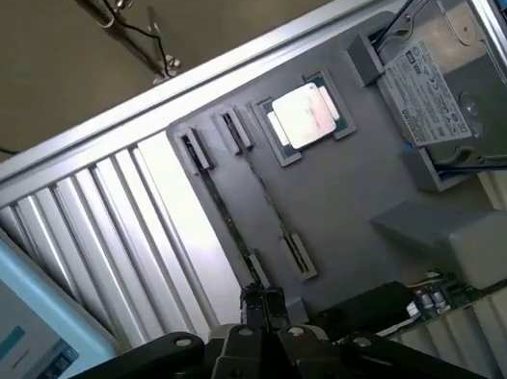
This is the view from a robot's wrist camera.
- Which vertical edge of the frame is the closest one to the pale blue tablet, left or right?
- Left
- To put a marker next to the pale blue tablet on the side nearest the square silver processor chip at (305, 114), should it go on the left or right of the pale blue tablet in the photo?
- Right
